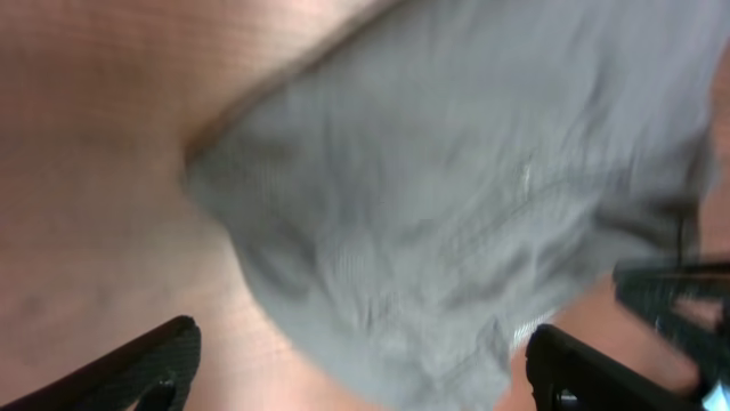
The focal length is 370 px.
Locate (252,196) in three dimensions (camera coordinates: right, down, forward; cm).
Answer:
(-6.1, -0.5, 19.9)

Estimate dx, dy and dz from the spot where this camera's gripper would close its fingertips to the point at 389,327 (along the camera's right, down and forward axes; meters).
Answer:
(0.018, 0.054, 0.174)

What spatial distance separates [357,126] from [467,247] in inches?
4.64

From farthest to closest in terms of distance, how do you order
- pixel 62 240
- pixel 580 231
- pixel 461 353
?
pixel 461 353 > pixel 580 231 > pixel 62 240

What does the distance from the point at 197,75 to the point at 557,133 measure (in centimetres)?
21.1

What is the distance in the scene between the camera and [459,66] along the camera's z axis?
0.200 metres

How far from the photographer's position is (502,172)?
23.8 cm

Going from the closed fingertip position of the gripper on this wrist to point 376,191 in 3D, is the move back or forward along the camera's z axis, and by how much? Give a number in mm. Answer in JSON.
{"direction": "forward", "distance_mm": 123}

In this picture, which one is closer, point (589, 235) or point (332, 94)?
point (332, 94)

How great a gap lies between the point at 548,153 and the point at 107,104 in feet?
0.810

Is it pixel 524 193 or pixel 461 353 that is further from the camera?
pixel 461 353

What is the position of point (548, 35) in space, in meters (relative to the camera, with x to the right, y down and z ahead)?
(0.102, -0.096, 0.207)

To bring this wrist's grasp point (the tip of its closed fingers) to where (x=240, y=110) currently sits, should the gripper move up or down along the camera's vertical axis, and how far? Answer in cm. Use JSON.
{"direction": "up", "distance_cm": 8.0}

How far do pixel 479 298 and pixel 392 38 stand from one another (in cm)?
19.7

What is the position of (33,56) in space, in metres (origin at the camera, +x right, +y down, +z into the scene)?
(-0.135, -0.061, 0.149)

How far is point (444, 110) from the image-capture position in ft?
0.684

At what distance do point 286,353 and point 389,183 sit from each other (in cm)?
13.7

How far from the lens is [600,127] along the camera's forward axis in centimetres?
24.5

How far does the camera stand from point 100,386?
61 mm

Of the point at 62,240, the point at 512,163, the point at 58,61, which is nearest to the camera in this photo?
the point at 58,61

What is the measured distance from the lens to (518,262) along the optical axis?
10.92 inches

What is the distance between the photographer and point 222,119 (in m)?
0.178

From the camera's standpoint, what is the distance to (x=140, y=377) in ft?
0.234

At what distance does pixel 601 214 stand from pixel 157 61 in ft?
0.996

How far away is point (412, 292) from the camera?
261mm

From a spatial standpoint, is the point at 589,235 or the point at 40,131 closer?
the point at 40,131

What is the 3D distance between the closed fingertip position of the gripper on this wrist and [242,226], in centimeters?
13.1
